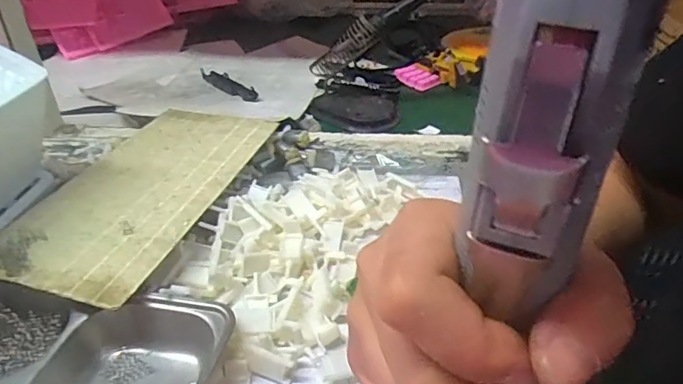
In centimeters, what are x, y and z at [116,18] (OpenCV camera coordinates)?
(-37.4, -28.7, 84.6)

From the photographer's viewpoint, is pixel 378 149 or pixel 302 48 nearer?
pixel 378 149

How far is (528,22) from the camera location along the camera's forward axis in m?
0.099

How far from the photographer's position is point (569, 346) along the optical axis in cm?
13.0

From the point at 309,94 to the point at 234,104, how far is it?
10.3 cm

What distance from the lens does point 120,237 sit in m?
0.393

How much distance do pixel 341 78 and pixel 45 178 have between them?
40.6 centimetres

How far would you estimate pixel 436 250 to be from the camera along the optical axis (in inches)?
5.54

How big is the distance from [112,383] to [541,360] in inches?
12.19

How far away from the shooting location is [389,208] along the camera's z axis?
476 mm

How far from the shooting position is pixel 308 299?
40.3cm

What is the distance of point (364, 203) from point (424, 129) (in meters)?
0.188

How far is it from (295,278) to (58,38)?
2.182 feet

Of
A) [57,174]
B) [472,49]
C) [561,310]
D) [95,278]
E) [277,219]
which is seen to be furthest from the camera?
[472,49]

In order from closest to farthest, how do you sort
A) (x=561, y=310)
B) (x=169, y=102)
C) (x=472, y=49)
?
(x=561, y=310) < (x=169, y=102) < (x=472, y=49)

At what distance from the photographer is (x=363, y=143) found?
1.879 feet

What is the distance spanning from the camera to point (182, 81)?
734 mm

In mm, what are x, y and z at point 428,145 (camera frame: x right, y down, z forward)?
(96, -52, 565)

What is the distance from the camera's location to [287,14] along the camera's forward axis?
0.956 metres

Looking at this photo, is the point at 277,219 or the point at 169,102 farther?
the point at 169,102

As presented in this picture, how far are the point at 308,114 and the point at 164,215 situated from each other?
0.885 feet

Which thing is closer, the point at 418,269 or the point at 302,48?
the point at 418,269

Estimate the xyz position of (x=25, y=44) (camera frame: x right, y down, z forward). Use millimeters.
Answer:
(-346, -161, 558)
